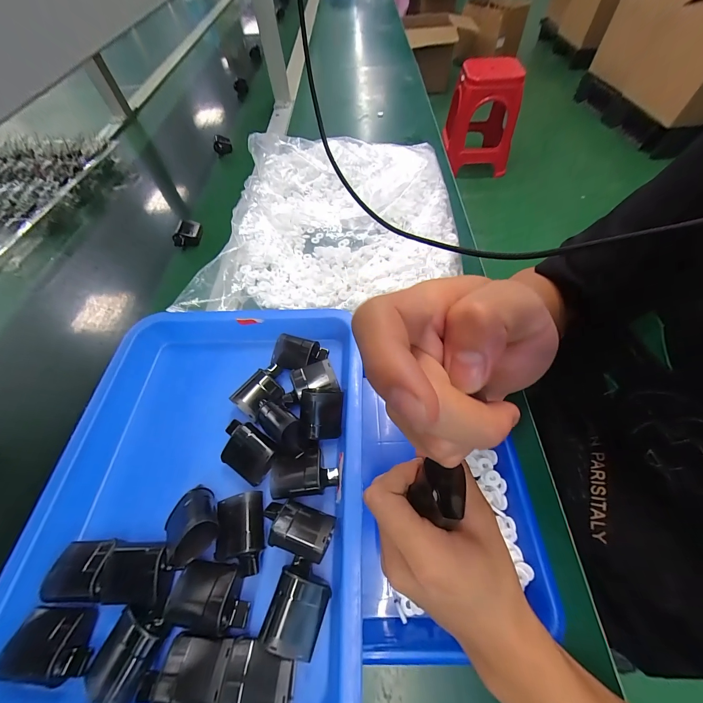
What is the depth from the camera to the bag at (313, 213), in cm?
46.5
